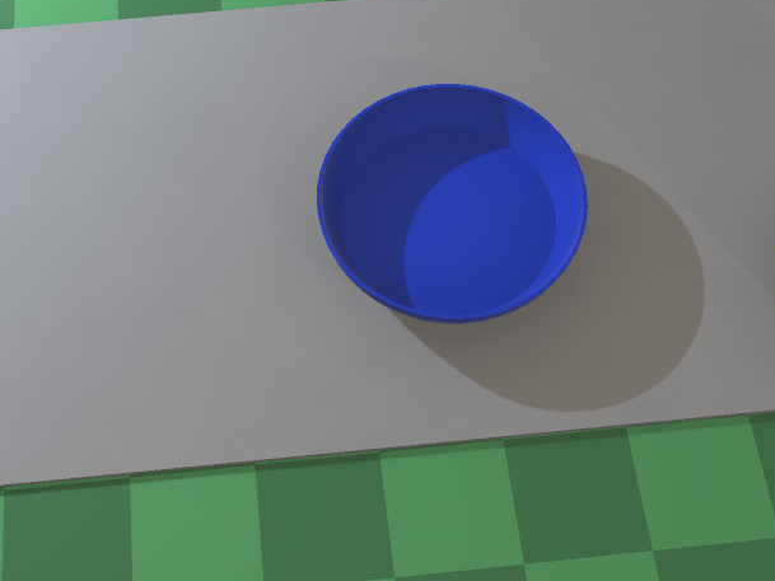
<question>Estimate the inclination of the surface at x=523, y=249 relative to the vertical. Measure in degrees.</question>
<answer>90</answer>
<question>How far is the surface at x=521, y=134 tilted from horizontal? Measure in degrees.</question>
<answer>62</answer>
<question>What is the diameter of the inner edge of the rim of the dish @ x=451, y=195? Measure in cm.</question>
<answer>11.4</answer>
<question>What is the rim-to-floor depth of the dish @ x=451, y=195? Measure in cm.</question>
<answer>2.1</answer>
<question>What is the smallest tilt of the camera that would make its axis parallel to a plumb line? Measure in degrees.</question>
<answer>25</answer>
